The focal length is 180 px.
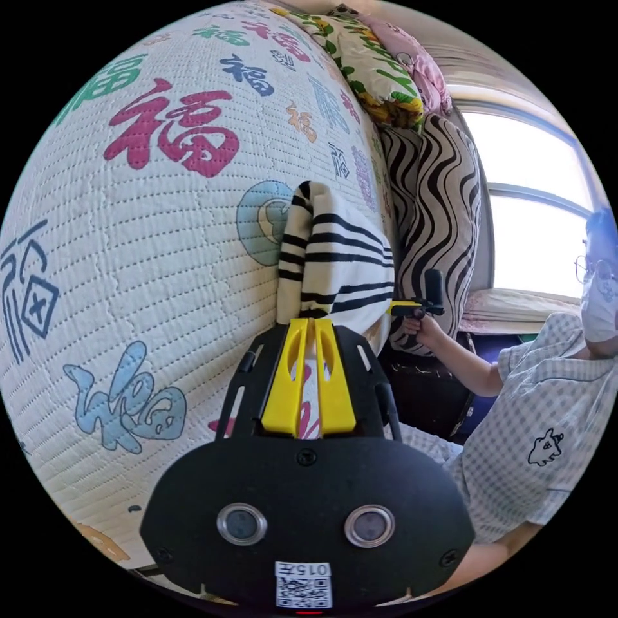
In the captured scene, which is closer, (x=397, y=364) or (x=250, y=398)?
(x=250, y=398)

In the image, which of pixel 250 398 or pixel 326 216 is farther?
pixel 326 216

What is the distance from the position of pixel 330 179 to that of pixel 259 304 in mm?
213

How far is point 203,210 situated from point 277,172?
0.296 ft

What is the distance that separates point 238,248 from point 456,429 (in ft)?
3.016

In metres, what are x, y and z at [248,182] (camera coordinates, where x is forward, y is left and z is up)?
(0.121, 0.053, 0.111)

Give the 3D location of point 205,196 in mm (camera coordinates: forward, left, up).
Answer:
(96, 75, 83)

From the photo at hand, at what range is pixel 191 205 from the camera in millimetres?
90

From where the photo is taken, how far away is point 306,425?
0.693ft

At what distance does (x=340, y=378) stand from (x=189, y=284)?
106 millimetres

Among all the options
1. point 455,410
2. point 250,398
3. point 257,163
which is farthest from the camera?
point 455,410

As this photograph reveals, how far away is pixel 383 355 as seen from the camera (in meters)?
0.674

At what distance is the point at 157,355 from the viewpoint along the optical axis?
0.085m

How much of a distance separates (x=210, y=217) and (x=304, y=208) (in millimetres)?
77

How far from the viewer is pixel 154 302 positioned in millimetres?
83

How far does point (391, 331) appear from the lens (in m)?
0.604

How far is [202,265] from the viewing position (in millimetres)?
106

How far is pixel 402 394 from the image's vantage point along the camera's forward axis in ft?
2.043

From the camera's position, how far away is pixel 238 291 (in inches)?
5.18

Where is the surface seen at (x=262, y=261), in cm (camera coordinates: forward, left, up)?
(14.7, 4.2, 4.6)

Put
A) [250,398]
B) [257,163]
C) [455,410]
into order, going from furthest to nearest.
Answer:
[455,410] → [257,163] → [250,398]

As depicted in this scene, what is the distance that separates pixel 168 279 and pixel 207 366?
0.065m

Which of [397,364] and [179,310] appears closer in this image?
[179,310]
